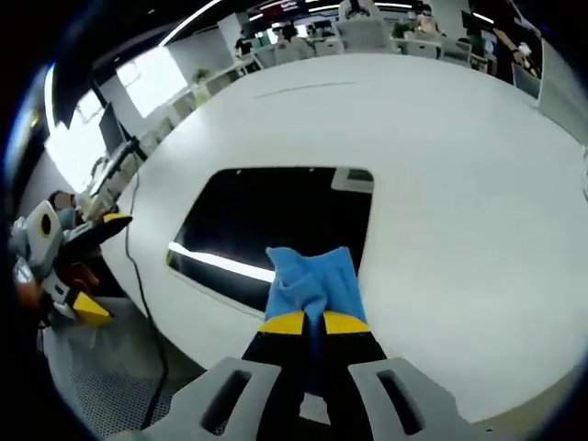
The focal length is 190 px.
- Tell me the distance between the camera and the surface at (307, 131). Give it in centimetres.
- ~27.8 centimetres
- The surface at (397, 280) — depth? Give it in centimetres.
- ~13.4 centimetres
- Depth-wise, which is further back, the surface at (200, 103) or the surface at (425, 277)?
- The surface at (200, 103)
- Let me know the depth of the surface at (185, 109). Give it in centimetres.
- ~334.8 centimetres
